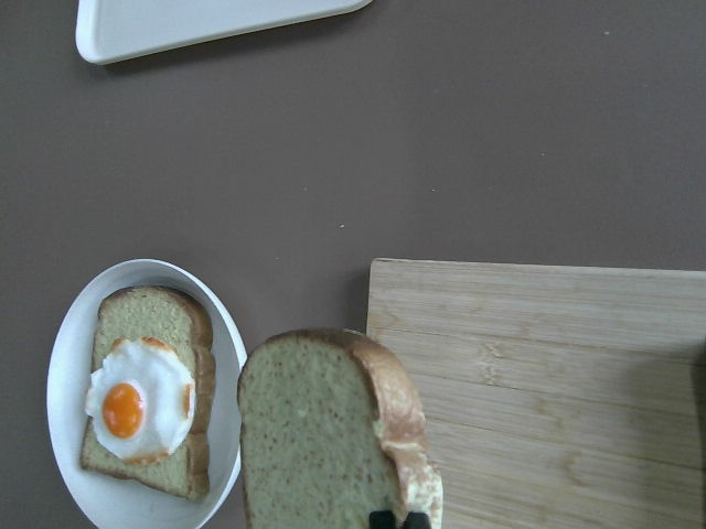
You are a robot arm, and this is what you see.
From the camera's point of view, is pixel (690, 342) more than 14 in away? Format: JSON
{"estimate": false}
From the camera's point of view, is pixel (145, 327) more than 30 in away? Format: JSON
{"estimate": false}
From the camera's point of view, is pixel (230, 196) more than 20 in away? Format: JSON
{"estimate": false}
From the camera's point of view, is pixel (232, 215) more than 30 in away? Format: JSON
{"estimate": false}
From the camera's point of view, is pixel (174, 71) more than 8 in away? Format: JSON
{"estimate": true}
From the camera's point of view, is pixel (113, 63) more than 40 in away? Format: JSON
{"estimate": false}
